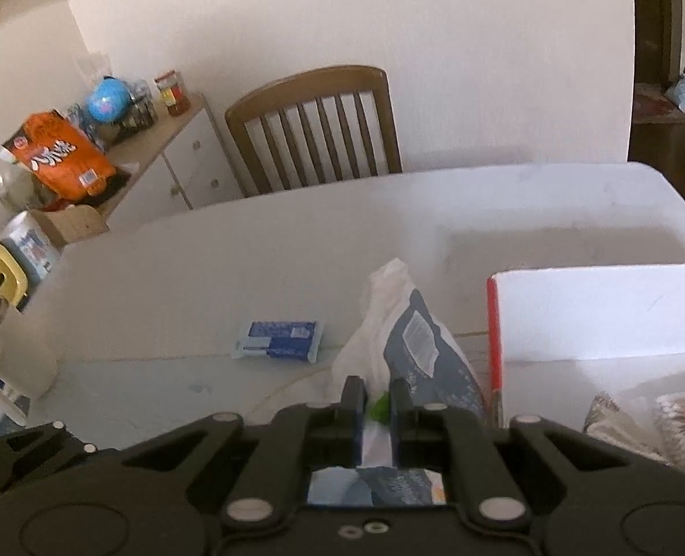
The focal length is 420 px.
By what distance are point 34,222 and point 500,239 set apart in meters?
0.772

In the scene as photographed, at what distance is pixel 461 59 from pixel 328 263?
74.0 cm

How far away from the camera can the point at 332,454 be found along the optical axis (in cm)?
9.3

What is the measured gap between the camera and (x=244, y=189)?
49.29 inches

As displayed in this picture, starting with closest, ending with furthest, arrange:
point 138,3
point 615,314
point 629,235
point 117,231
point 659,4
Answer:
1. point 615,314
2. point 629,235
3. point 117,231
4. point 138,3
5. point 659,4

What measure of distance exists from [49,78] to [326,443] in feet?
3.949

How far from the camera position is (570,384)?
281 millimetres

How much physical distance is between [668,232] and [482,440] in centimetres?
42.9

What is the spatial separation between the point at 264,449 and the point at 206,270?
473 millimetres

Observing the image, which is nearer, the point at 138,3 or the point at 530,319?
the point at 530,319

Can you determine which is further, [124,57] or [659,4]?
[659,4]

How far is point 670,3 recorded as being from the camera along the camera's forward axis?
1.525 metres

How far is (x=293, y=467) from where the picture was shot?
0.069 meters

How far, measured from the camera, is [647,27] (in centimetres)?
173.1

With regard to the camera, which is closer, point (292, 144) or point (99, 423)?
point (99, 423)

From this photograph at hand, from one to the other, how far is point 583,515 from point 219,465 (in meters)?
0.063

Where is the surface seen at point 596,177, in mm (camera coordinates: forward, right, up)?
(443, 304, 125)

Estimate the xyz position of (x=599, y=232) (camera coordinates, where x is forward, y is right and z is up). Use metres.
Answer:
(0.384, 0.264, 0.049)

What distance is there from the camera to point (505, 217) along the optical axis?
44.1 centimetres

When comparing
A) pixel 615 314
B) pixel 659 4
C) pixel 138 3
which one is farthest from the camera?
pixel 659 4

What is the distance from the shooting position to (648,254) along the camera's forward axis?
0.346 m

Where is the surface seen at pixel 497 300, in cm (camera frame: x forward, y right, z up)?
(24.8, 9.4, -1.3)

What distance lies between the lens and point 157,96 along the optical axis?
1.064 m
